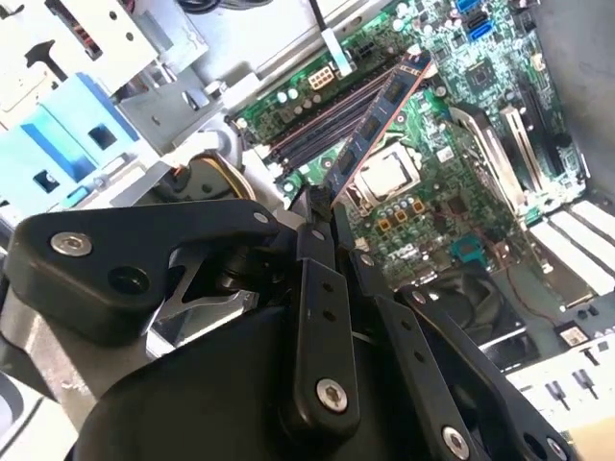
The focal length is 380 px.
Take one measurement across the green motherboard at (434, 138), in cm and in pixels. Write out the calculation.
Physical size ≈ 25.0 cm
Edge pixels: (357, 31), (521, 259)
Size in the image = sqrt((521 - 357)^2 + (259 - 31)^2) = 281 px
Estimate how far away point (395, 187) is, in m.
0.356
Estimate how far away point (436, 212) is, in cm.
37.3
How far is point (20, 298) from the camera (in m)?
0.066
